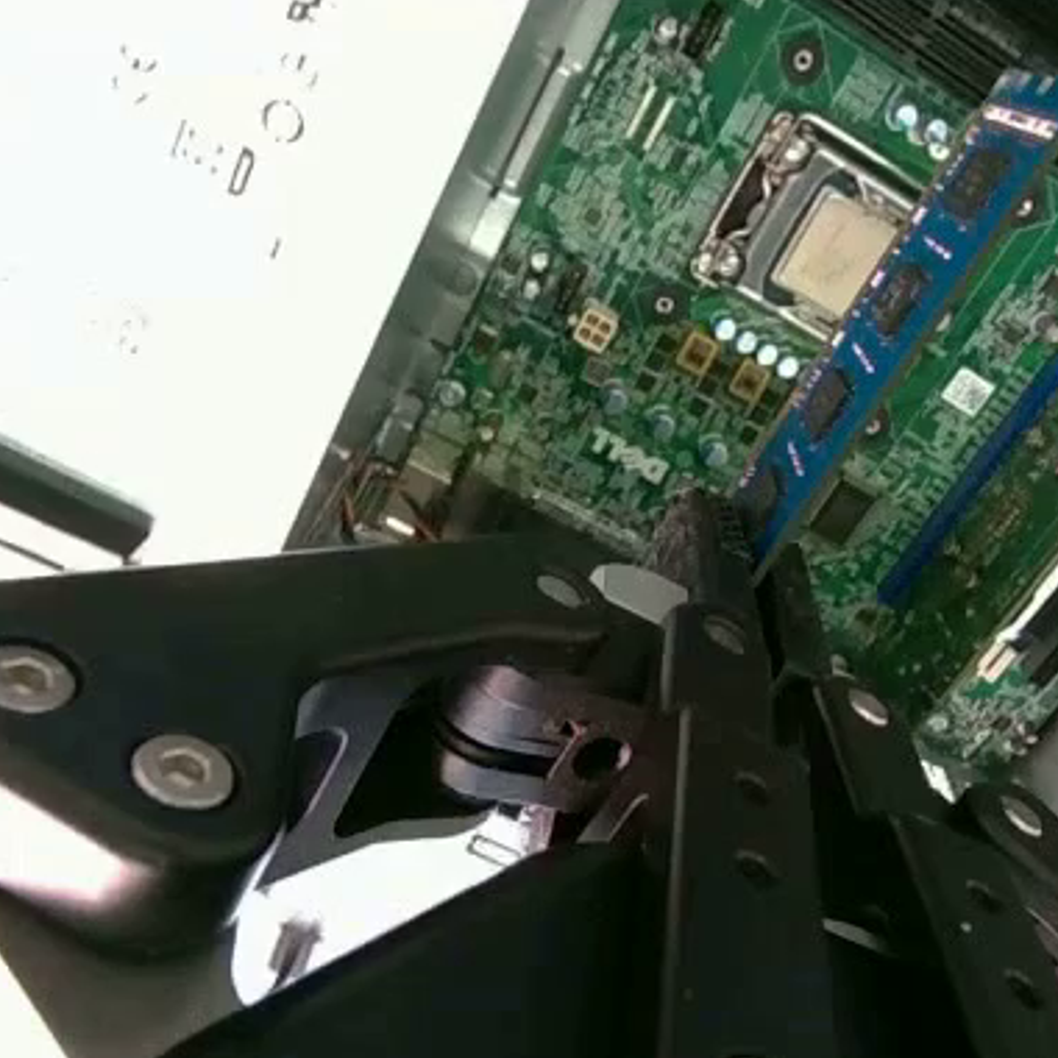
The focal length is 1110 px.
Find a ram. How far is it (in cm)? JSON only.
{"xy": [934, 251], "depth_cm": 15.1}
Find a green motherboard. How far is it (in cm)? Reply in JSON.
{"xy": [597, 321], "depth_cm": 32.0}
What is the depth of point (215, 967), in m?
0.08
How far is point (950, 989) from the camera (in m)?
0.08
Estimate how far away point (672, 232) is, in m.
0.32
